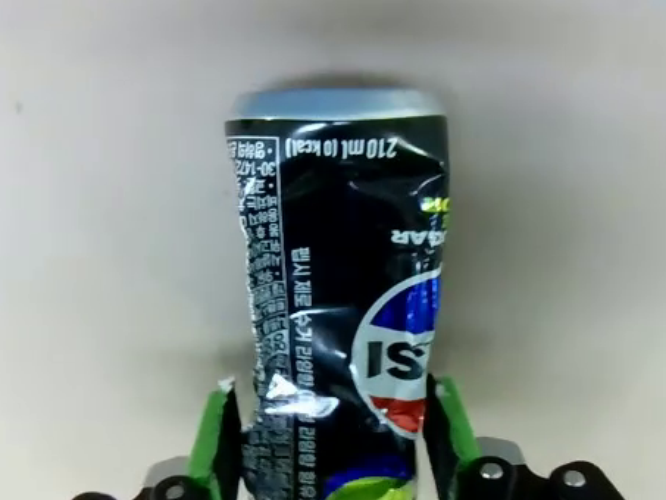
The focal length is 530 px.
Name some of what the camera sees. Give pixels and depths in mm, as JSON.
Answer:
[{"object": "dark can", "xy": [334, 353], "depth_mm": 117}, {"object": "tan table", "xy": [19, 252], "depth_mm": 164}]

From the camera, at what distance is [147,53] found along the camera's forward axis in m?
0.145

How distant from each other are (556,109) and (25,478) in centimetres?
24.5

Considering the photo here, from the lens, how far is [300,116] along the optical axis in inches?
4.19

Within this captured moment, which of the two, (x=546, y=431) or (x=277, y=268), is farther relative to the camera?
(x=546, y=431)

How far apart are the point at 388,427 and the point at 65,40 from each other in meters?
0.147

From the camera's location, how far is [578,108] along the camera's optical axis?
0.140 metres

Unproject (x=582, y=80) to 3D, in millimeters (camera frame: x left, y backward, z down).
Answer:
(-72, -138, -50)

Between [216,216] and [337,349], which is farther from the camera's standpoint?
[216,216]

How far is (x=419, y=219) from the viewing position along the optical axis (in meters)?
0.109

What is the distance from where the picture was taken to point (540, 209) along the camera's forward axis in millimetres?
149

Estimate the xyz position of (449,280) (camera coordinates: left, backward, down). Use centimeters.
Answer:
(-3.4, -15.7, 0.9)

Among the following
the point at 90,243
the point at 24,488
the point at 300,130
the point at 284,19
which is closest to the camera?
the point at 300,130

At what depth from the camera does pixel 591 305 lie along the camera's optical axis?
15.5cm

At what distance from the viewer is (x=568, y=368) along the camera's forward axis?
161 millimetres

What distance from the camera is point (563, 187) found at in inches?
5.77

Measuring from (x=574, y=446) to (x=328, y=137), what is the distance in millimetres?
140

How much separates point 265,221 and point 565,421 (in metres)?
0.126
